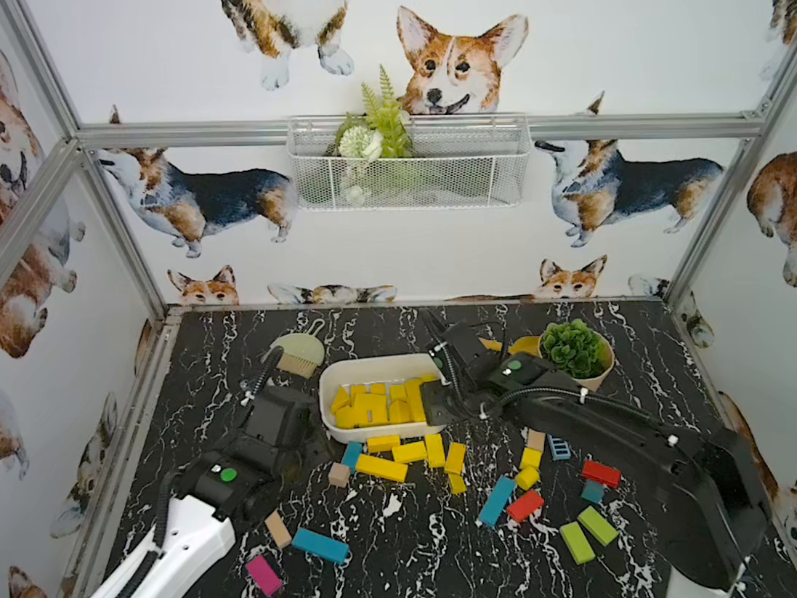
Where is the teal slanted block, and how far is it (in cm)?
(495, 500), 92.9 cm
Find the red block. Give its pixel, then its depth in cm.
(522, 509), 92.5 cm
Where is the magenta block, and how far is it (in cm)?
(259, 568), 86.1 cm
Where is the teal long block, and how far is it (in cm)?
(325, 546), 88.0 cm
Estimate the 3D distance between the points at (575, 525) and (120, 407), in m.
0.90
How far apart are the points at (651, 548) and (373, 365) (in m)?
0.57
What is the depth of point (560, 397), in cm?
59.1
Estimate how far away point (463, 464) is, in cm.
98.3
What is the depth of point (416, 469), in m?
0.98
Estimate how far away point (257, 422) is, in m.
0.59
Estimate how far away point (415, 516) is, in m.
0.92
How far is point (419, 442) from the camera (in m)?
1.01
